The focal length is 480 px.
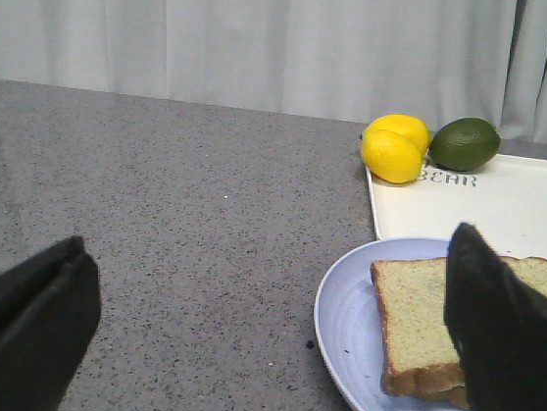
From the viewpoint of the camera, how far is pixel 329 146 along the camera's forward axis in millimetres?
670

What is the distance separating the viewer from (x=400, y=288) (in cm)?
35.8

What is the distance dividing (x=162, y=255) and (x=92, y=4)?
1.511ft

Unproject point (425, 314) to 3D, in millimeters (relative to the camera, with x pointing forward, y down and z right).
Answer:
(340, 76, 106)

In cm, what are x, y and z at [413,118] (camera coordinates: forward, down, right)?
(61.3, -11.3, 18.1)

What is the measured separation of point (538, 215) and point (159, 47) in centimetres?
56.6

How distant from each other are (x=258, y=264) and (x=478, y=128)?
1.147 feet

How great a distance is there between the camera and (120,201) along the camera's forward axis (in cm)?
50.1

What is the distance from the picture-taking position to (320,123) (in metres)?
0.745

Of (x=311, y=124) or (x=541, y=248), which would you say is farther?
(x=311, y=124)

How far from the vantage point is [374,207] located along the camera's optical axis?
1.666 feet

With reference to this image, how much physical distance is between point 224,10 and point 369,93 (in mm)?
253

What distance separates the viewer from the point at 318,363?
347 millimetres

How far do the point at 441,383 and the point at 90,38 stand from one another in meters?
0.671

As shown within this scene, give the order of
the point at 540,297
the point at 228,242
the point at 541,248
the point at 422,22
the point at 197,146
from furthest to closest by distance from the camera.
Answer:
the point at 422,22 → the point at 197,146 → the point at 541,248 → the point at 228,242 → the point at 540,297

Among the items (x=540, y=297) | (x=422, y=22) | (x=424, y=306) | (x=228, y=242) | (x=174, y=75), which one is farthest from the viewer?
(x=174, y=75)

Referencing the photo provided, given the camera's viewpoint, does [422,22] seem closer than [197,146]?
No

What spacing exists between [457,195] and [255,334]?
1.081 feet

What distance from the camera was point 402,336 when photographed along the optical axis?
1.084ft

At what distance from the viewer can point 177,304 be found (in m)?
0.382

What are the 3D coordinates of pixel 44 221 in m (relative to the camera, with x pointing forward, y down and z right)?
(0.462, 0.014, -0.214)

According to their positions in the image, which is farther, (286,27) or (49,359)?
(286,27)

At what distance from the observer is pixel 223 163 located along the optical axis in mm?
598
